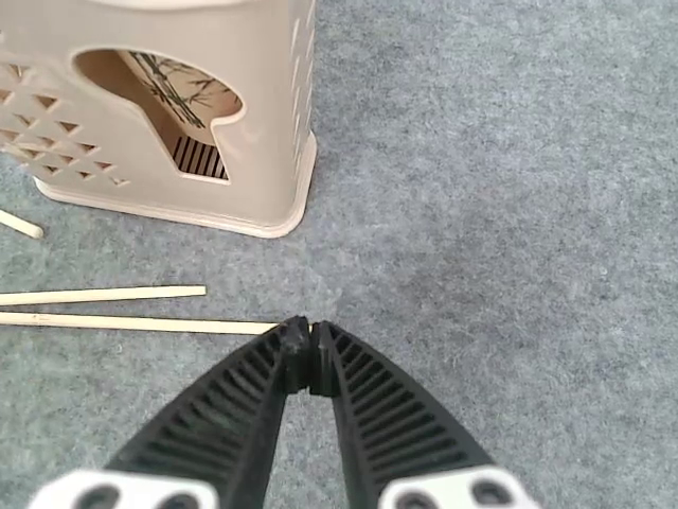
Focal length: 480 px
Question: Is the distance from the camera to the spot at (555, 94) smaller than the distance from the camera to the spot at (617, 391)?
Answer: No

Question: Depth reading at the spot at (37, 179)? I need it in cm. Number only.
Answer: 24.8

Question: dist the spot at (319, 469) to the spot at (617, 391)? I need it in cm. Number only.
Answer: 15.4

